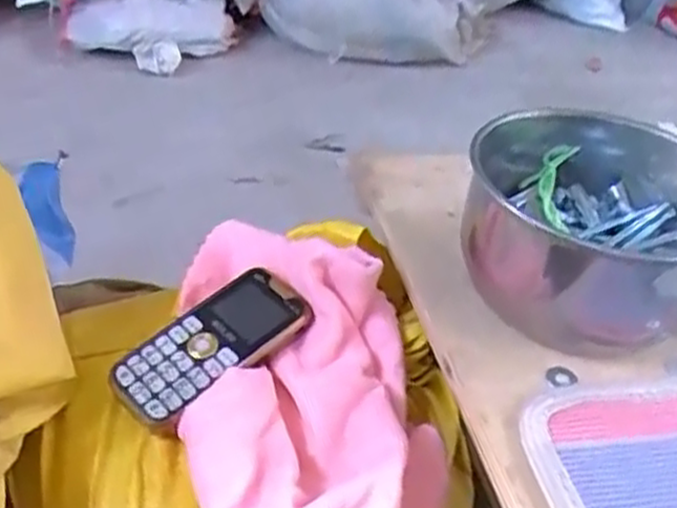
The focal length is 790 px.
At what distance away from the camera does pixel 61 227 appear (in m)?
0.802

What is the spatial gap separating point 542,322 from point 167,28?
191.5 cm

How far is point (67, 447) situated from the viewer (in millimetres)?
486

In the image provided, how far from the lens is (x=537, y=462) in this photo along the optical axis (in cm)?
39.8

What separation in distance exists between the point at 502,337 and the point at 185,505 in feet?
0.685

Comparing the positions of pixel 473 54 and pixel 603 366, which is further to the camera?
pixel 473 54

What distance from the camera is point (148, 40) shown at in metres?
2.177

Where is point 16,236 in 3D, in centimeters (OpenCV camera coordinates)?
(-17.6, -0.9, 43.0)

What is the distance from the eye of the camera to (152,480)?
0.453m

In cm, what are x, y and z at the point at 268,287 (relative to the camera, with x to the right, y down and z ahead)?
(-4.7, 2.2, 52.8)

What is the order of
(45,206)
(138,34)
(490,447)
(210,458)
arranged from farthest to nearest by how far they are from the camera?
(138,34), (45,206), (210,458), (490,447)

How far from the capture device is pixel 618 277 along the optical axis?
44.9 centimetres

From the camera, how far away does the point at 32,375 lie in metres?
0.440

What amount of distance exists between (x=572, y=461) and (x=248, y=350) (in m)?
0.203

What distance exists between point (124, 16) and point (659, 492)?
1946 millimetres

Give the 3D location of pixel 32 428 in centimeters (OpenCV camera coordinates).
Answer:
(-18.3, 10.4, 47.0)

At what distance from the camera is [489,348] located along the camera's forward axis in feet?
1.537

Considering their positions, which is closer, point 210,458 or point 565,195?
point 210,458

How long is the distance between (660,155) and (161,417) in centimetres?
36.2

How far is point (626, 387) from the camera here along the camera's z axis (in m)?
0.456

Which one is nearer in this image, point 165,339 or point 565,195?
point 165,339

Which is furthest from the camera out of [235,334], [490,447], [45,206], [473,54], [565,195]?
[473,54]

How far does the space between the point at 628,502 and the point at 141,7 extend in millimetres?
1984
